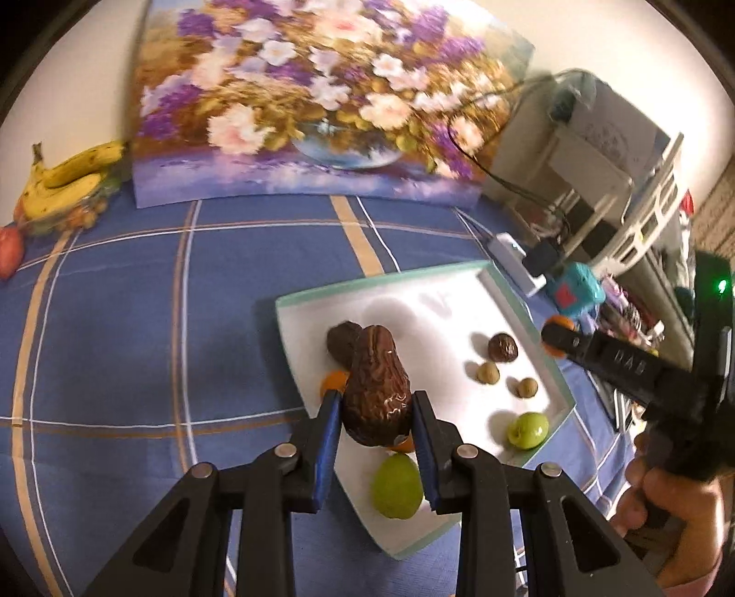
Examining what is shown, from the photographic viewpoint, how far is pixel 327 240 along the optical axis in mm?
329

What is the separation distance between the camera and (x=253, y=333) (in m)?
0.24

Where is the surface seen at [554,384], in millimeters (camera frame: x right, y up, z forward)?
(241, -82, 310)

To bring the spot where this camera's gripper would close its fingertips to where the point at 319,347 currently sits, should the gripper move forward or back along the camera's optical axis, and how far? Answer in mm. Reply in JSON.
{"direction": "forward", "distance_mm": 121}

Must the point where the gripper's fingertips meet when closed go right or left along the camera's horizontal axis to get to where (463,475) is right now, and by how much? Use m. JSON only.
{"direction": "right", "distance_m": 0.026}

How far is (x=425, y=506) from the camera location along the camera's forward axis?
0.659ft

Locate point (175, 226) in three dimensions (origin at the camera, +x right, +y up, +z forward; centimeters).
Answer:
(-24.2, 11.8, 27.2)

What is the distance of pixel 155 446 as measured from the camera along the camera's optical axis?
15.8 centimetres

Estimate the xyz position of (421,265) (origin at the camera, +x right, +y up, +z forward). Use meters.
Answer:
(0.063, 0.074, 0.356)

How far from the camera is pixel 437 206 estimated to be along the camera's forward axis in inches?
18.81

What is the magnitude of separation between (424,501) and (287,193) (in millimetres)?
409

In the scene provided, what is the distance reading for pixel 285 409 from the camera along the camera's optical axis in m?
0.21

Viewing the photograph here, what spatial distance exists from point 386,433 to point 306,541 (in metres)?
0.15

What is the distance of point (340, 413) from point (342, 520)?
0.14 metres

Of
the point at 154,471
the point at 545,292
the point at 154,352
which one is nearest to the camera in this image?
the point at 154,471

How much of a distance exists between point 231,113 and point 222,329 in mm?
269

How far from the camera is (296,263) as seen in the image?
0.971ft

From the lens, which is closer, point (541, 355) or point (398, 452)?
point (398, 452)

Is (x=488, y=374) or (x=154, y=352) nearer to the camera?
(x=154, y=352)

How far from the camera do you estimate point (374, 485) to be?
0.19 metres

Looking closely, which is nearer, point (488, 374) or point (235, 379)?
point (235, 379)

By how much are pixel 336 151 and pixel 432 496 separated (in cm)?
40.7

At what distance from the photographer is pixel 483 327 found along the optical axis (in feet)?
1.10

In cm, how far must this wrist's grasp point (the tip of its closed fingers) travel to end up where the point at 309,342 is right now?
13.4

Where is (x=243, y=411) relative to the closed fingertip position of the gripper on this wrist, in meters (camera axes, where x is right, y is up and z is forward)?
(-0.103, -0.036, 0.072)

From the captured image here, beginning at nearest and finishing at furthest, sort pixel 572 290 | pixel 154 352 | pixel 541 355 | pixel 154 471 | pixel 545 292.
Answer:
pixel 154 471
pixel 154 352
pixel 541 355
pixel 572 290
pixel 545 292

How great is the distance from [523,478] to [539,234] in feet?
2.19
